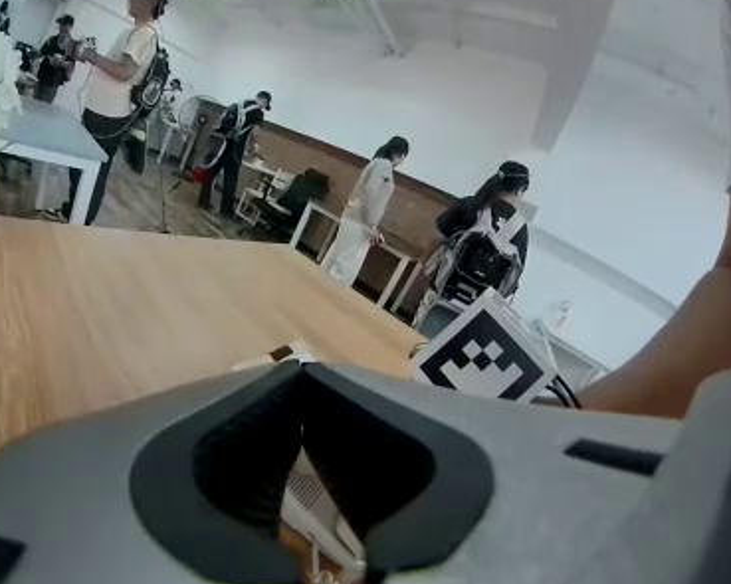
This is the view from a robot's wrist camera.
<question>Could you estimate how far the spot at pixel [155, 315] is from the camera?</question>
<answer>36.2 centimetres</answer>
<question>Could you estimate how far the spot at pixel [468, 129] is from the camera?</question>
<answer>287.1 centimetres</answer>
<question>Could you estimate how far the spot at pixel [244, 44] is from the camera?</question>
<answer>360.2 centimetres</answer>
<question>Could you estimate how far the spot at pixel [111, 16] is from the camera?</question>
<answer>225.6 centimetres</answer>
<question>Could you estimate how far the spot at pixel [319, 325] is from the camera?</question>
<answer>61.8 centimetres</answer>
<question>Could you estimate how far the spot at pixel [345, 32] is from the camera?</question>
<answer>305.9 centimetres</answer>
